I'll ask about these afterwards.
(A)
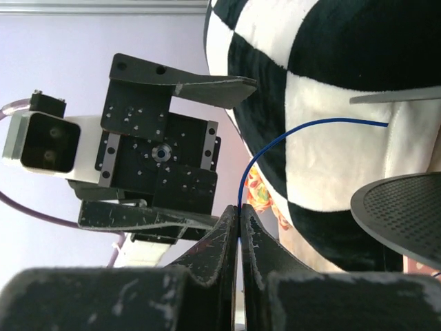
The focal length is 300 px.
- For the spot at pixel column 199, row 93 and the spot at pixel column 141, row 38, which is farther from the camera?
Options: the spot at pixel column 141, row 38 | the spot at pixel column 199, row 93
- the spot at pixel column 141, row 38
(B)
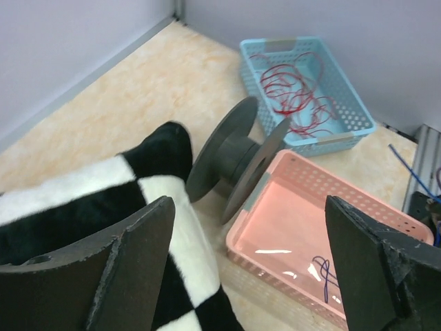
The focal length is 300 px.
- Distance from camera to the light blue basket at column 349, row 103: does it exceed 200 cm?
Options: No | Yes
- No
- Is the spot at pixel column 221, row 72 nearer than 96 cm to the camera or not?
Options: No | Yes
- Yes
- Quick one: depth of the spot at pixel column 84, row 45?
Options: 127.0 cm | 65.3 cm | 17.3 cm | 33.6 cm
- 65.3 cm
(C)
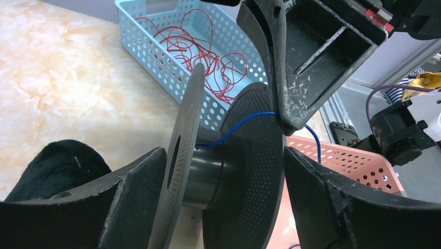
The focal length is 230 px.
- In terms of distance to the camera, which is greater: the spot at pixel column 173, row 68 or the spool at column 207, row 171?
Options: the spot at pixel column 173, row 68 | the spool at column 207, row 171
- the spot at pixel column 173, row 68
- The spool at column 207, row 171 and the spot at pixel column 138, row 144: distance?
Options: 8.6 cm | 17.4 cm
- 17.4 cm
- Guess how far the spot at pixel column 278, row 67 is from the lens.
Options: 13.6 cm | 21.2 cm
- 13.6 cm
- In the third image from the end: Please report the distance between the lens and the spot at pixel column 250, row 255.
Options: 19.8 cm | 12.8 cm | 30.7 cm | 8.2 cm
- 8.2 cm
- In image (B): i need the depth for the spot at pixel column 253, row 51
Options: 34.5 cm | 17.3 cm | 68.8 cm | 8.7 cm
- 68.8 cm
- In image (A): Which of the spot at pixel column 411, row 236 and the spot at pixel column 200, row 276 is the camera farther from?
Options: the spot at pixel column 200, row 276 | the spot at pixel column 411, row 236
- the spot at pixel column 411, row 236
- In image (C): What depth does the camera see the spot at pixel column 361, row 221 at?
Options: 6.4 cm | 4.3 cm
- 6.4 cm
